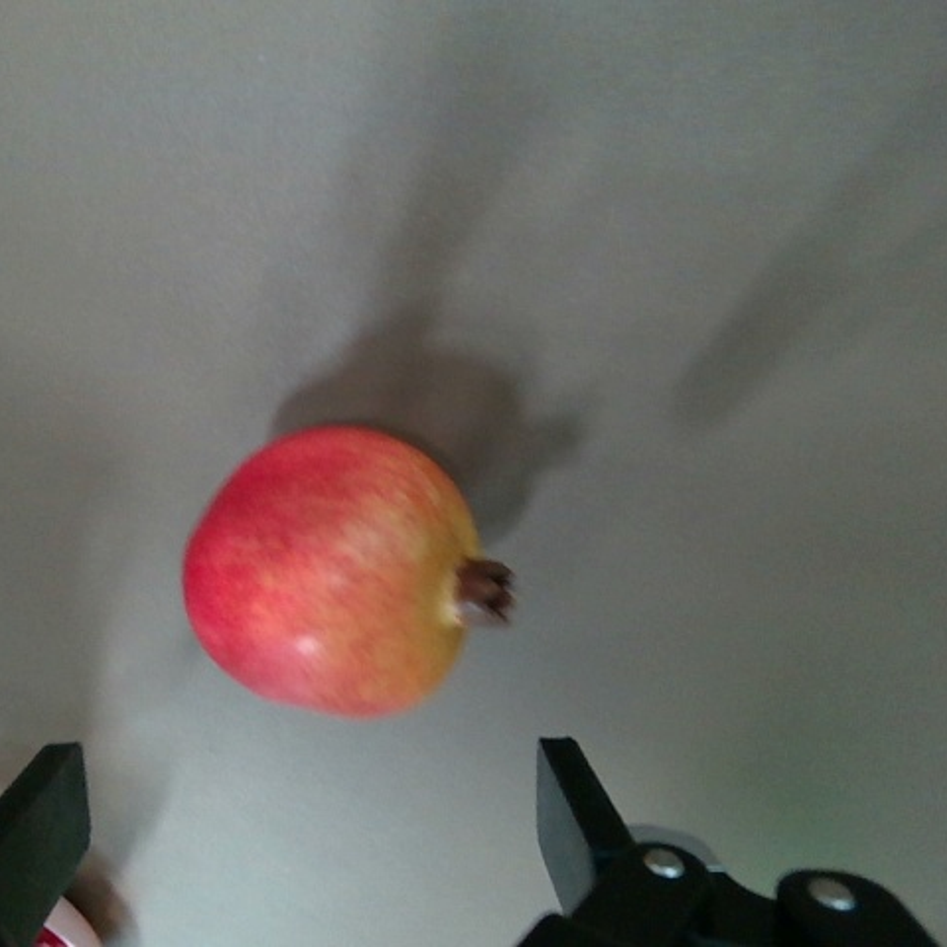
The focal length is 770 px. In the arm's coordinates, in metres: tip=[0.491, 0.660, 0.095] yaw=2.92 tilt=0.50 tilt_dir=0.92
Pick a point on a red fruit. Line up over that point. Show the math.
Red fruit: pixel (340, 573)
Spot straight below the gripper: (333, 693)
Offset right in the image: about 0.001 m
Offset up in the image: about 0.029 m
Image right, in the arm's axes = (cos(yaw), sin(yaw)) = (cos(2.92), sin(2.92)) = (-0.976, 0.220)
Image up, in the arm's axes = (-sin(yaw), cos(yaw)) = (-0.220, -0.976)
Move = offset right * image right + offset up * image up = 0.001 * (-0.976, 0.220) + 0.029 * (-0.220, -0.976) = (-0.007, -0.028) m
Goal = tip + move = (0.491, 0.660) + (-0.007, -0.028) = (0.484, 0.632) m
Distance to move = sqrt((-0.007)^2 + (-0.028)^2) = 0.029 m
Already lined up (within 0.02 m)? 0.029 >= 0.02, so no
